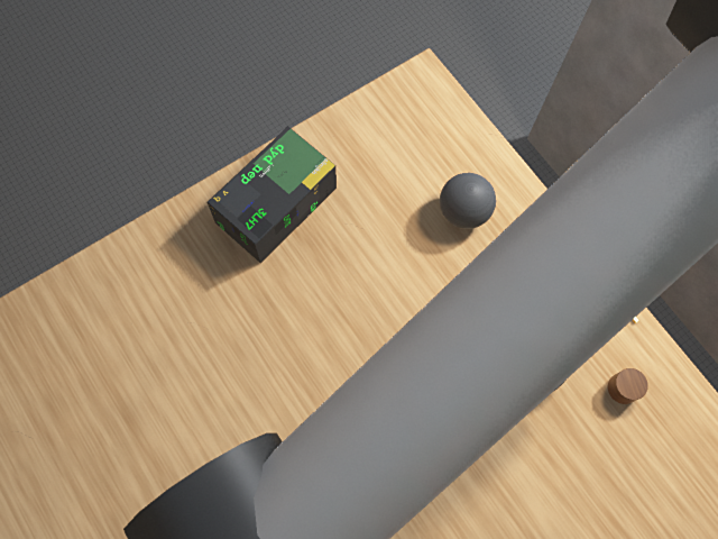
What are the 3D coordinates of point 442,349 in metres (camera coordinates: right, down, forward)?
(0.039, 0.037, 0.354)

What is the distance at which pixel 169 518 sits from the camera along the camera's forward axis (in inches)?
14.64

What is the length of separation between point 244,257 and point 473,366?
0.593 meters

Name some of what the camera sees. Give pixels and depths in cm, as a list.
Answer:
- box (274, 193): 86.7 cm
- ball (468, 200): 86.9 cm
- cylinder (627, 385): 83.7 cm

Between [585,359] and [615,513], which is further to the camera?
[615,513]

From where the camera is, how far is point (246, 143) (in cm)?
165.4

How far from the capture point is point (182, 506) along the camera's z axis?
14.60 inches

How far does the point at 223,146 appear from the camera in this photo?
1.650m

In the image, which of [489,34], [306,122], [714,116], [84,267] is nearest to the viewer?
[714,116]

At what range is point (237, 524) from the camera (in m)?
0.369

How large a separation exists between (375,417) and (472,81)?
1.468 meters

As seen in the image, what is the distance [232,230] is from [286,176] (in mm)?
88

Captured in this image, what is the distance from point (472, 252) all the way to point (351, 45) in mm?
974

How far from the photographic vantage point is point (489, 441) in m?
0.365

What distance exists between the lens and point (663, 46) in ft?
3.804

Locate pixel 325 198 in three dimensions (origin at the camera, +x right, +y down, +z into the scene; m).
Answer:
(-0.041, -0.087, 0.932)

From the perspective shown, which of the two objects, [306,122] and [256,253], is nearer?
[256,253]

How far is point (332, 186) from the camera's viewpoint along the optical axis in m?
0.923
